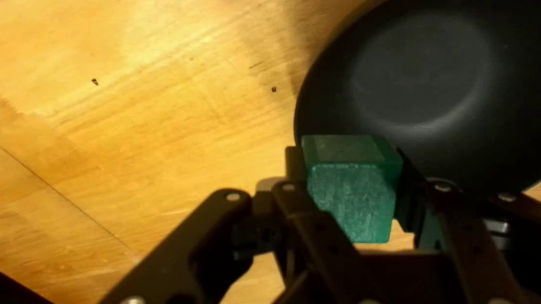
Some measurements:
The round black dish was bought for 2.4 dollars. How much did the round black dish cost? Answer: The round black dish cost 2.4 dollars.
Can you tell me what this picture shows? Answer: A black robot gripper holds a green block above a wooden surface, beside a round black bowl or plate.
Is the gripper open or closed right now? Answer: Closed around a block
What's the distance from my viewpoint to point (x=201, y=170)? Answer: 333 millimeters
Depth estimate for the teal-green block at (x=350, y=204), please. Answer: 147 millimeters
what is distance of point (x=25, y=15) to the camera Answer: 254 millimeters
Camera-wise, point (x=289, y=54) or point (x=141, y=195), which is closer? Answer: point (x=289, y=54)
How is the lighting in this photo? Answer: Warm and uneven, with dark shadows
